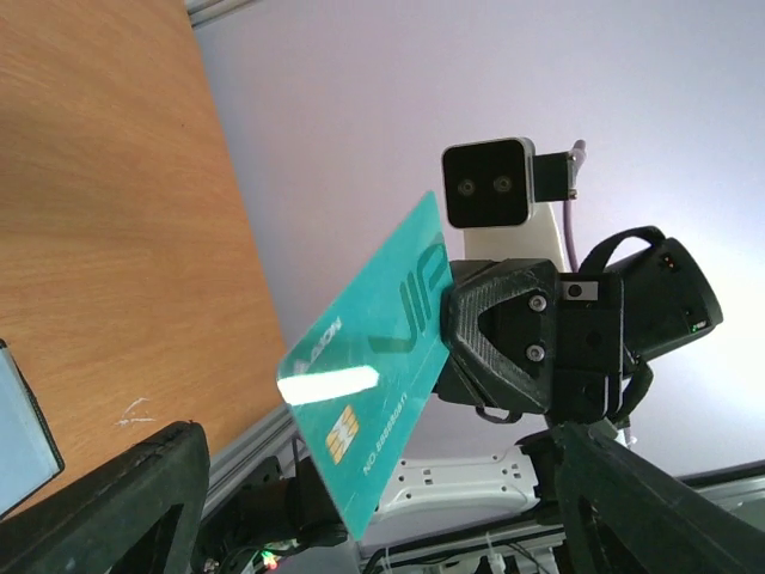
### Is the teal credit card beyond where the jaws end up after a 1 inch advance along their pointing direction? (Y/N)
N

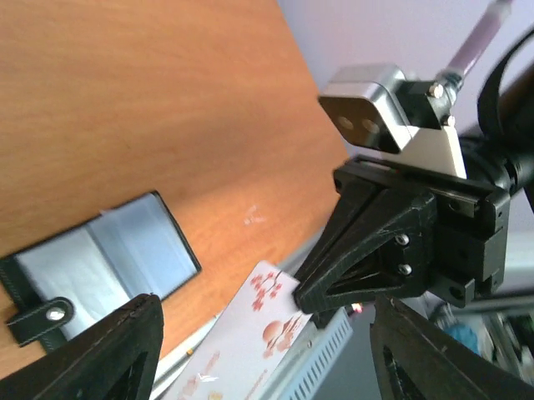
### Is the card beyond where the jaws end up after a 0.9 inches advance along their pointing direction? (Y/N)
Y

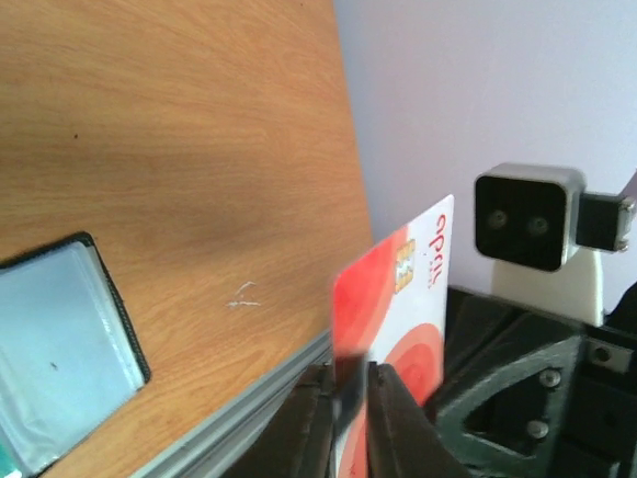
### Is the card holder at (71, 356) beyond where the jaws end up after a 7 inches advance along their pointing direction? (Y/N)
N

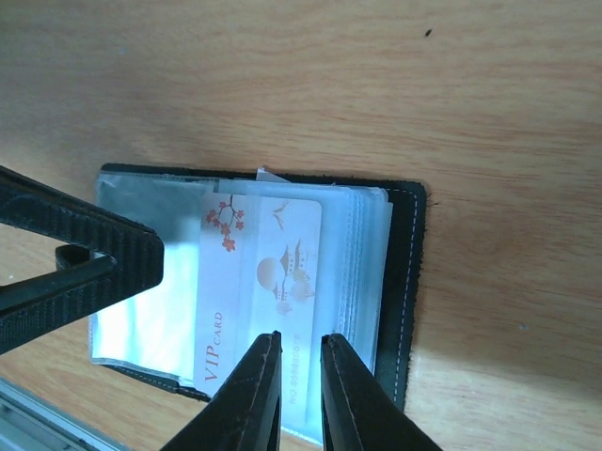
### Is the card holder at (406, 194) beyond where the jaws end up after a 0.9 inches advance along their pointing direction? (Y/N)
Y

